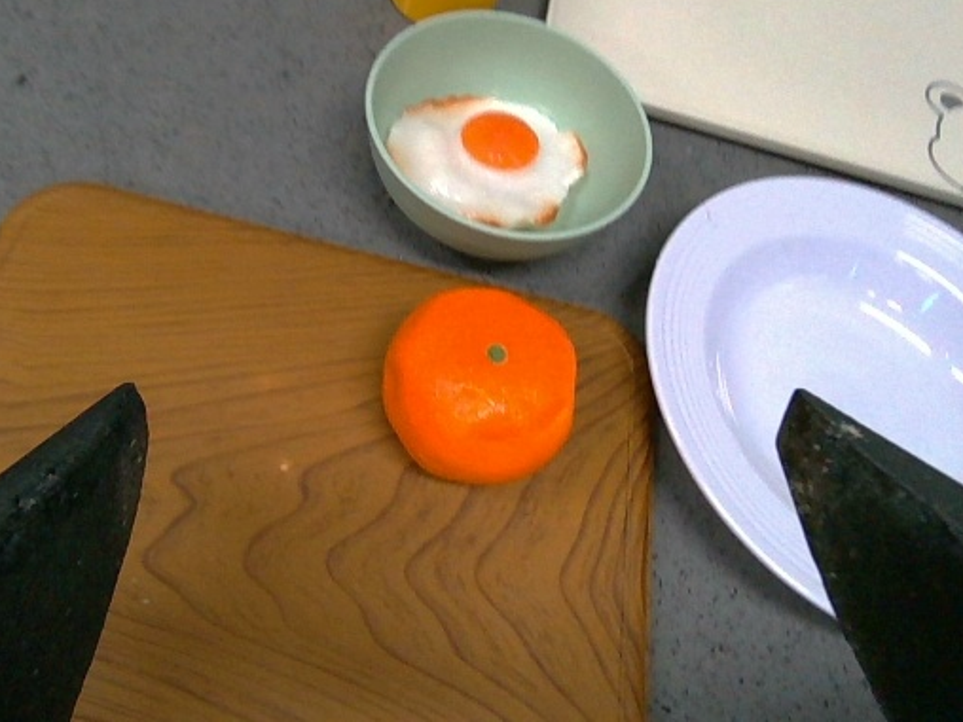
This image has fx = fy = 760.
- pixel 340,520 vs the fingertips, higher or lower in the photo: Lower
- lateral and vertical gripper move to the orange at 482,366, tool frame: 2.4 cm to the right; 9.2 cm down
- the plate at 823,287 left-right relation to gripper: Right
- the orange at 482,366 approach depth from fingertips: 13.5 cm
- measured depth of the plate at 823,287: 38.0 cm
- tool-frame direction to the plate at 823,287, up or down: Down
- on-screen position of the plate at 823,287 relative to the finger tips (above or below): Above
